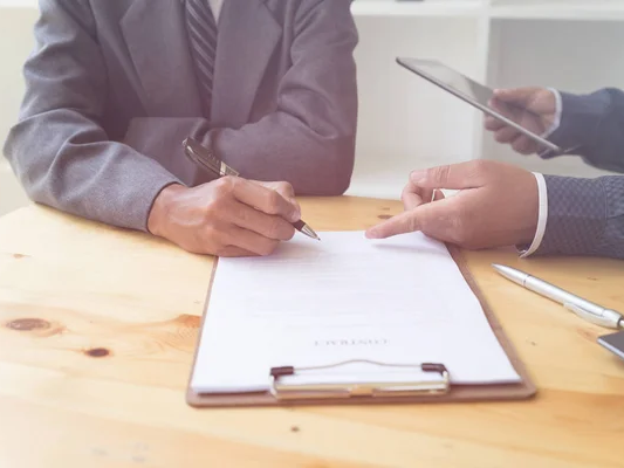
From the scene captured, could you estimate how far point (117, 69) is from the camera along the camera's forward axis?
1.03m

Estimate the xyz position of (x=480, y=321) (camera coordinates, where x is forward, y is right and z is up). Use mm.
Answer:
(563, 145, -75)

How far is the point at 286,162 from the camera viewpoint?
3.09 feet

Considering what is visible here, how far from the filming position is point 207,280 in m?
0.66

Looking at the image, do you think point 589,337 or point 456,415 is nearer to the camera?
point 456,415

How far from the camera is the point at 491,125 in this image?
1.08 m

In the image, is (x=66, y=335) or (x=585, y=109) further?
(x=585, y=109)

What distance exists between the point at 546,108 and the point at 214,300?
0.74 m

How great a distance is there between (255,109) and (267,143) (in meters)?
0.14

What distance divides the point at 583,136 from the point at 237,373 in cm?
85

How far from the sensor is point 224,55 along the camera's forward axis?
1011 mm

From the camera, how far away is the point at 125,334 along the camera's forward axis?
1.82 feet

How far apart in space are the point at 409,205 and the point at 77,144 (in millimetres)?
430

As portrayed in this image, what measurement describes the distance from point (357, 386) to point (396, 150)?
1.38 m

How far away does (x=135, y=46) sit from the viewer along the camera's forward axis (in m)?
1.00

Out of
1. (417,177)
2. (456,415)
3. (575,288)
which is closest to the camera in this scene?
(456,415)

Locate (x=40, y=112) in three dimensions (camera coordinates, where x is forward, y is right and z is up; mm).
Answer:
(922, -377, 168)

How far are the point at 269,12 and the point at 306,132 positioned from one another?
8.4 inches

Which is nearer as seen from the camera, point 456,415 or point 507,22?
point 456,415

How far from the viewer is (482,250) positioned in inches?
29.2

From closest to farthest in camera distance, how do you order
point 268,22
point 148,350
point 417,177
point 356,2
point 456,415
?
point 456,415
point 148,350
point 417,177
point 268,22
point 356,2

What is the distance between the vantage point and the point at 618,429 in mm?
431

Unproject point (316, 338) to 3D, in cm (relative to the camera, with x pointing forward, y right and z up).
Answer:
(53, 0, -8)
